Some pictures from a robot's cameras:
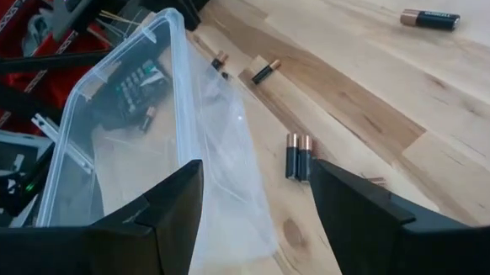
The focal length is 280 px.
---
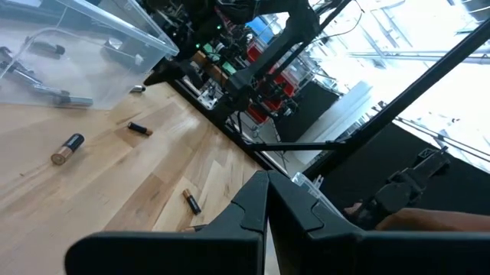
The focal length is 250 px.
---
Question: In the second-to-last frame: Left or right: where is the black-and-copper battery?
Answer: Right

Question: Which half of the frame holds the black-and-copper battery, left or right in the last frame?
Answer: Left

